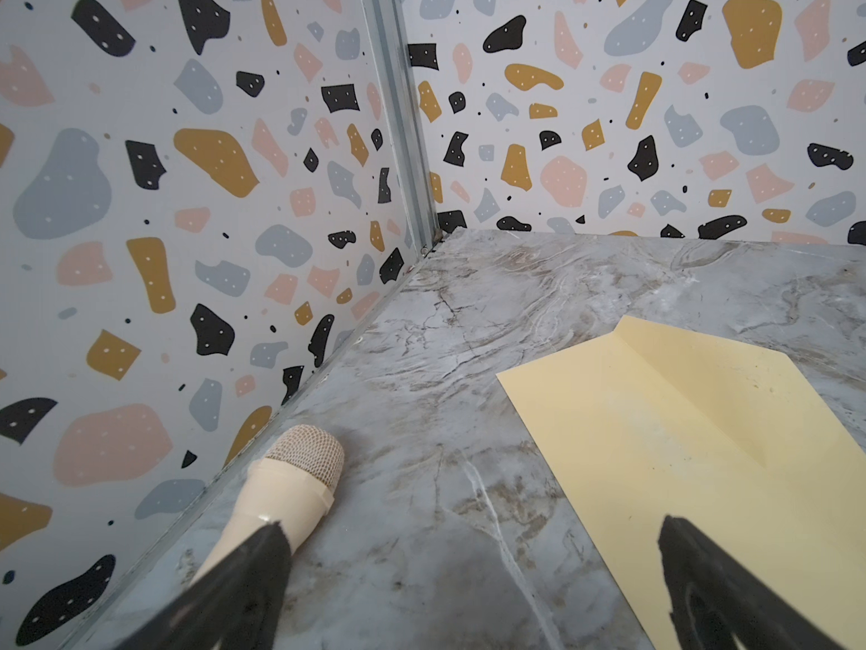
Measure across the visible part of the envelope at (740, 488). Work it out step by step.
Physical span ~ 14.5 cm
Edges: (618, 585), (834, 415)
Span in the image = sqrt((834 - 618)**2 + (585 - 415)**2) = 275 px
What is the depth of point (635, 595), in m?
0.18
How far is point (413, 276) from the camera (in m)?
0.45
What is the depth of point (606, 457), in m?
0.23
